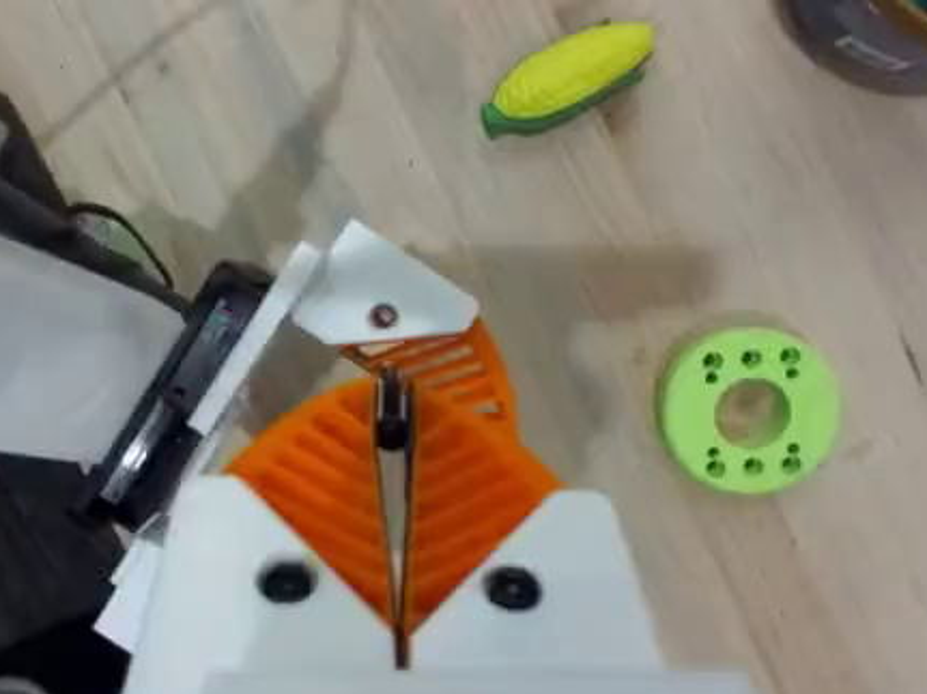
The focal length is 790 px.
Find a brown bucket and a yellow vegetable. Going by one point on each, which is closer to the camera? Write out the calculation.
Brown bucket: pixel (897, 39), depth ≈ 33.0 cm
Yellow vegetable: pixel (568, 78), depth ≈ 38.4 cm
Compare the depths: 33.0 < 38.4
Closer: brown bucket
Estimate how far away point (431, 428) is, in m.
0.16
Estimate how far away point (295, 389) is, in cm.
45.3
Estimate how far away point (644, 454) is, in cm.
43.7
